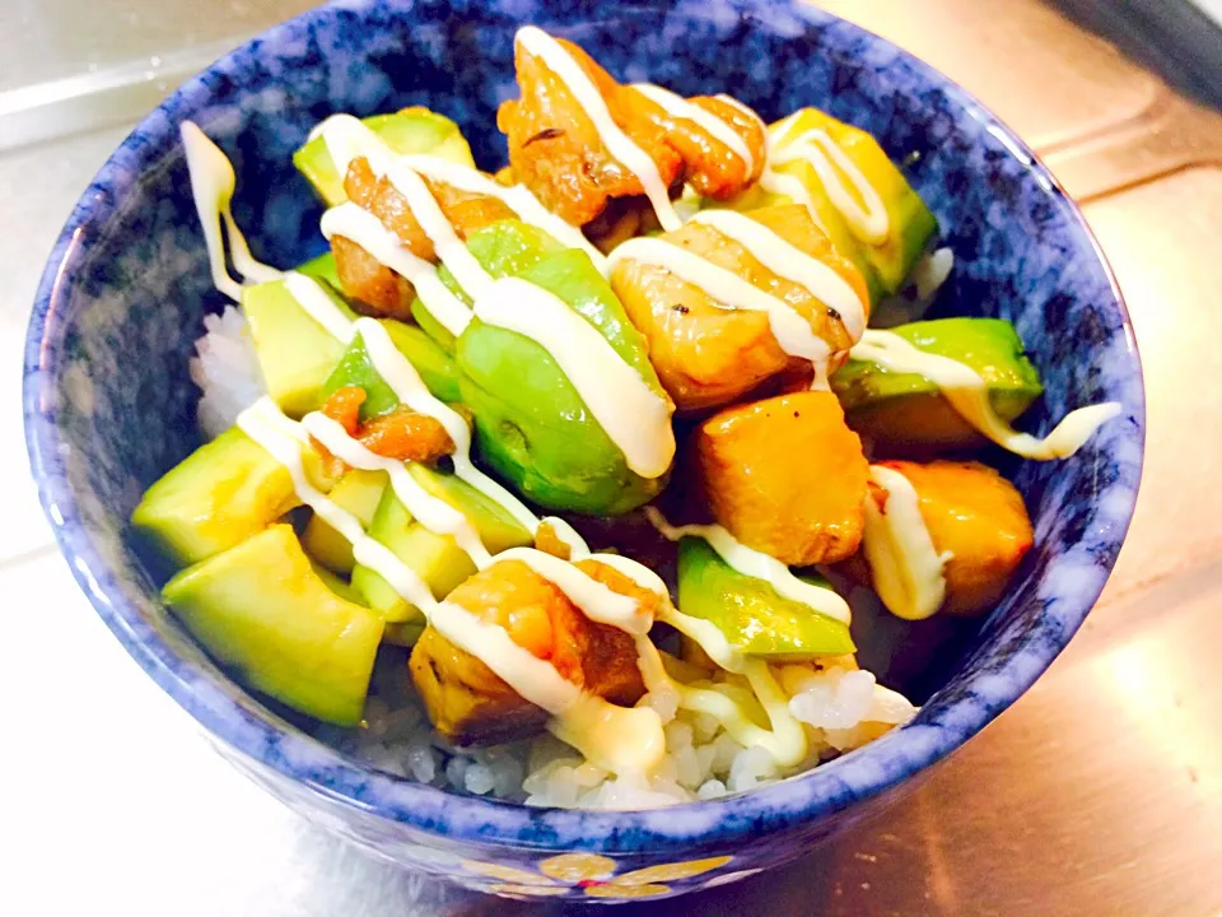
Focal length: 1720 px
Q1. Distance, the rice bowl food near column 583, row 432 to the avocado chunk near column 541, row 390?
A1. The distance separating the rice bowl food near column 583, row 432 and the avocado chunk near column 541, row 390 is roughly 0.6 cm.

Q2. Need the closer of pixel column 228, row 237 and the avocado chunk near column 541, row 390 to the camera.
A2. Looking at pixel column 228, row 237 and the avocado chunk near column 541, row 390, the camera sits closer to the avocado chunk near column 541, row 390.

Q3. Work out how far pixel column 1165, row 550 is from the camera's viewpoint.
A3. In camera coordinates, pixel column 1165, row 550 has a depth of 24.5 cm.

Q4. Guess how far the rice bowl food near column 583, row 432 is from the lens.
A4. Judging by eye, the rice bowl food near column 583, row 432 is 17.7 cm from the camera.

Q5. Would you say the green avocado slice near column 281, row 624 lies more than 13 cm from where the camera is? Reply YES or NO.
A5. YES

Q6. How far into the scene is pixel column 457, row 631, counting from the camera?
A6. Looking through the camera, pixel column 457, row 631 is about 17.3 cm away.

Q7. In three-dimensional space, how far apart are the green avocado slice near column 281, row 624 and pixel column 738, row 292?
A7. As the crow flies, the green avocado slice near column 281, row 624 to pixel column 738, row 292 is 5.9 cm.

Q8. Please determine how far apart pixel column 228, row 237 and pixel column 457, row 631 are.
A8. distance from pixel column 228, row 237 to pixel column 457, row 631 is roughly 7.1 cm

